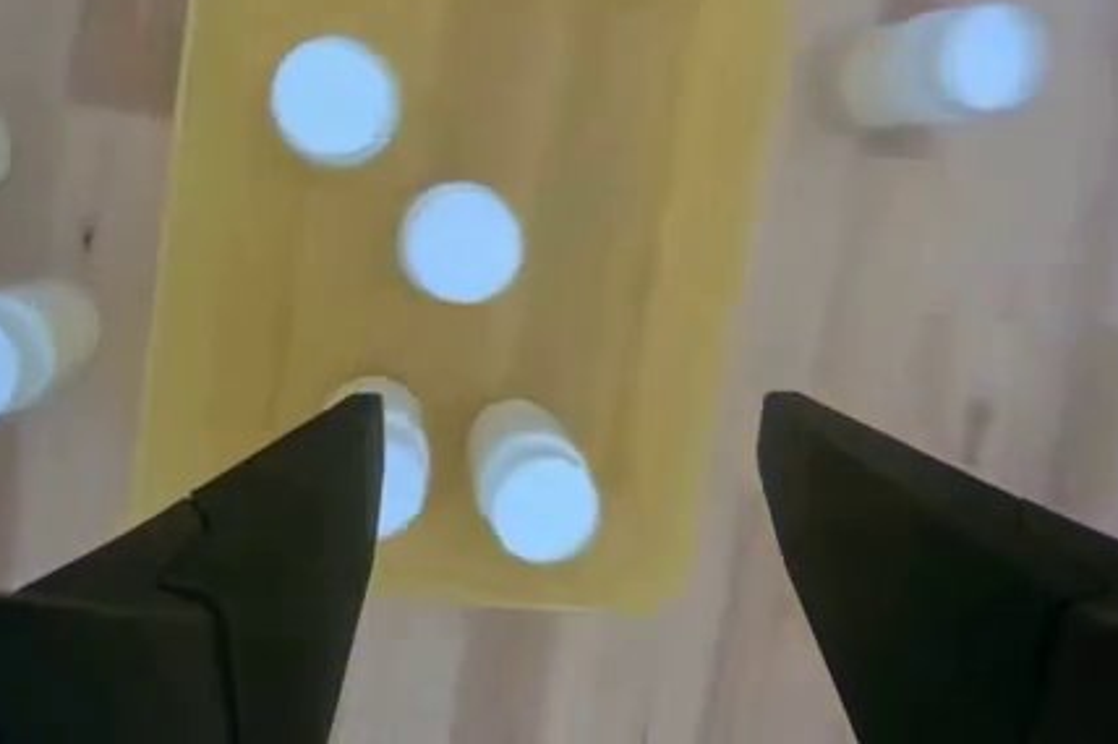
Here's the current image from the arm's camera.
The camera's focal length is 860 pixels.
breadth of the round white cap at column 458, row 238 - 3.7cm
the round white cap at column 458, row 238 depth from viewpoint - 26.1cm
